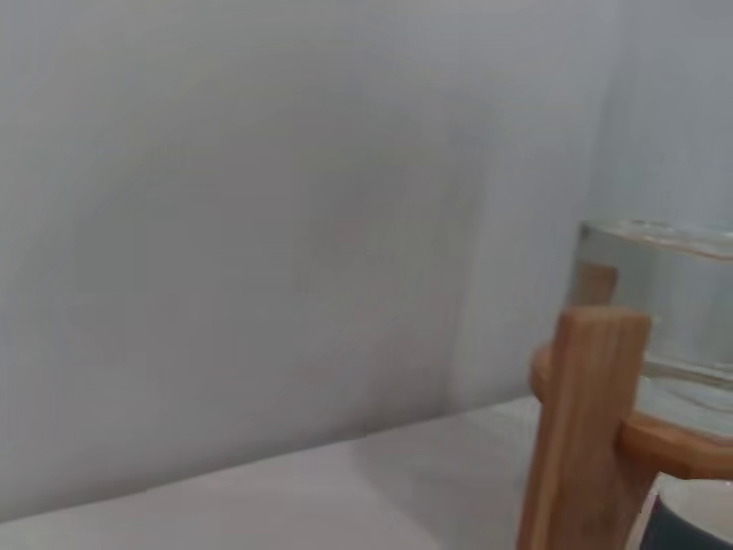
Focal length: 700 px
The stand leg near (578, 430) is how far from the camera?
Around 23.4 cm.

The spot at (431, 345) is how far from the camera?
Around 48.0 cm.

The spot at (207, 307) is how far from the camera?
Around 35.6 cm.

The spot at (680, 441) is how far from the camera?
Around 23.5 cm.

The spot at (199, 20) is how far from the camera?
Around 30.6 cm.

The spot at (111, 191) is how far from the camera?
Around 30.6 cm.

